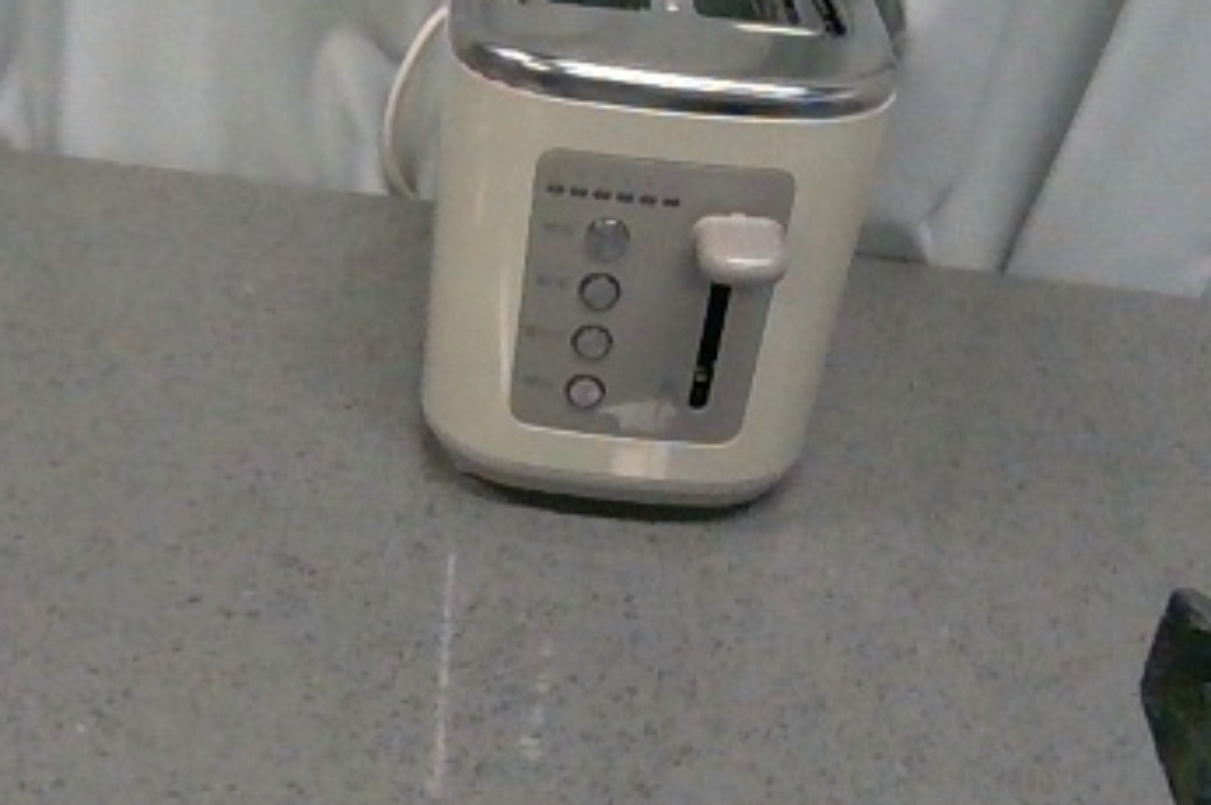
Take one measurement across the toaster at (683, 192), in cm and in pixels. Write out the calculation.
Actual span ≈ 14.1 cm
Opposite edges: (440, 174), (862, 206)
Span in the image = √((862 - 440)² + (206 - 174)²) = 423 px
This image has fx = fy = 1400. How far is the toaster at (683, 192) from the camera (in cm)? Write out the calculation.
Depth = focal length · actual span / span in the image = 1400 · 14.1 / 423 = 46.7 cm
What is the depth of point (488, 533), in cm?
53.0
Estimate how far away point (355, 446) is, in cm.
57.1
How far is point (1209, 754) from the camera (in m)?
0.092
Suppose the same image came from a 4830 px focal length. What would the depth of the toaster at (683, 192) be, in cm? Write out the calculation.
Depth = focal length · actual span / span in the image = 4830 · 14.1 / 423 = 161.0 cm
